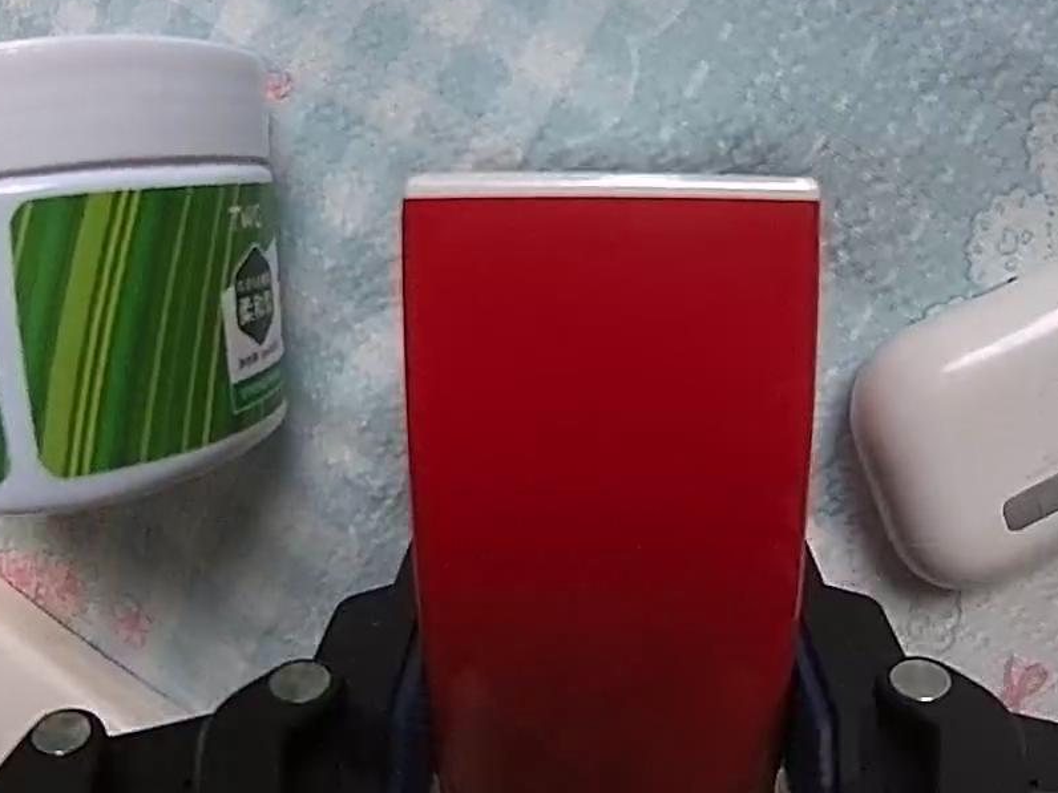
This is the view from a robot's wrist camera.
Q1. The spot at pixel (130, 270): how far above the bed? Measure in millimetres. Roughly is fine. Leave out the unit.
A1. 45

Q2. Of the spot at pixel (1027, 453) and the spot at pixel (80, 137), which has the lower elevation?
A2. spot at pixel (1027, 453)

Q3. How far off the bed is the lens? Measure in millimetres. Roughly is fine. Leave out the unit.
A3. 125

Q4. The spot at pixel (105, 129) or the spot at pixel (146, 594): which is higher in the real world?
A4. spot at pixel (105, 129)

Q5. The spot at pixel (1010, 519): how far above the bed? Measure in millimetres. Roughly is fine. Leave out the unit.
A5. 15

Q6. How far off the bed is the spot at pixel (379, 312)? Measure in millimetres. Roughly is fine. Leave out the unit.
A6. 0

